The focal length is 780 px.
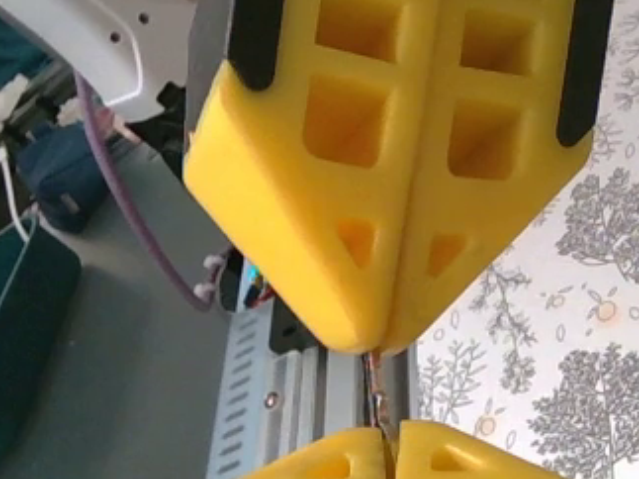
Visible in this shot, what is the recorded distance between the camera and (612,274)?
1.104 ft

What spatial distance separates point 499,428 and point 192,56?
26.3 centimetres

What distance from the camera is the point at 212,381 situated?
1.677 ft

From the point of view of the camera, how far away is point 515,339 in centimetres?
35.6

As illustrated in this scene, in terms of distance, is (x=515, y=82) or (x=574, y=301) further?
(x=574, y=301)

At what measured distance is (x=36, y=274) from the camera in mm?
712

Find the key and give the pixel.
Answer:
[374,390]

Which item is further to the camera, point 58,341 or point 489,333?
point 58,341

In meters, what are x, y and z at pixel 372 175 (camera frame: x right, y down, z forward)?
(0.006, -0.008, 0.092)

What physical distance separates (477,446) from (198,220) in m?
0.580

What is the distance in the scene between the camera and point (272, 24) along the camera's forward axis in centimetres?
8.7

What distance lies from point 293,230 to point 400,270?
14 mm

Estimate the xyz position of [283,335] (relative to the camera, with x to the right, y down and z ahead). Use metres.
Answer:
(-0.020, 0.056, 0.472)

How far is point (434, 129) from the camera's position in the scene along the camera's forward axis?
0.094 metres

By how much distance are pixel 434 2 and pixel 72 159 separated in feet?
2.548

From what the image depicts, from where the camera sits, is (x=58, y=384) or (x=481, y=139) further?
(x=58, y=384)

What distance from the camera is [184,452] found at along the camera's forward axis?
489mm

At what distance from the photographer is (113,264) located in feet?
2.404
